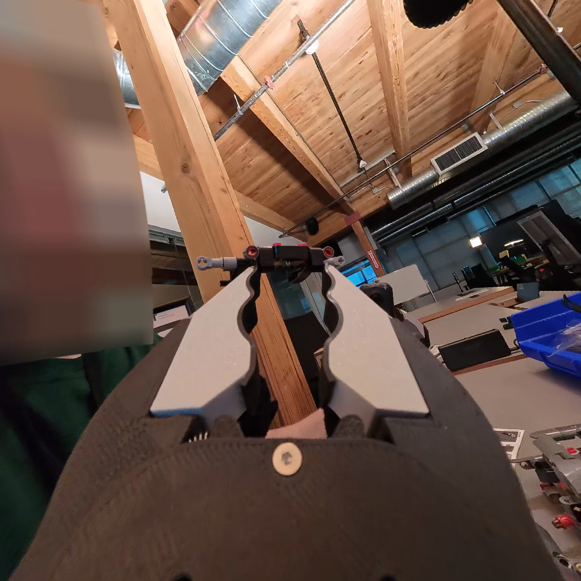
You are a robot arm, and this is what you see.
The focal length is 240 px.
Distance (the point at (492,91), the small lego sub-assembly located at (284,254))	17 ft
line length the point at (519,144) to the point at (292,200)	13 ft
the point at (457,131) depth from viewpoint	14 ft
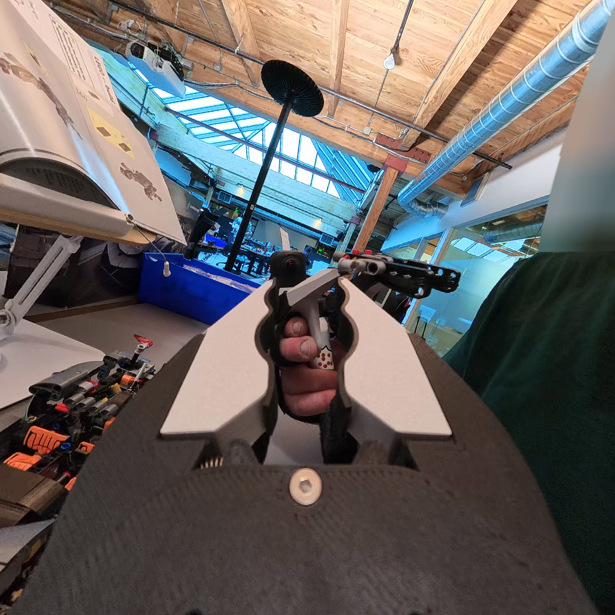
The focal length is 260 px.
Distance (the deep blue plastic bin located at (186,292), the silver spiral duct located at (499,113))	9 ft
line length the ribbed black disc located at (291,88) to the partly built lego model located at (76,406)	6 ft
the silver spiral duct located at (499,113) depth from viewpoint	7 ft
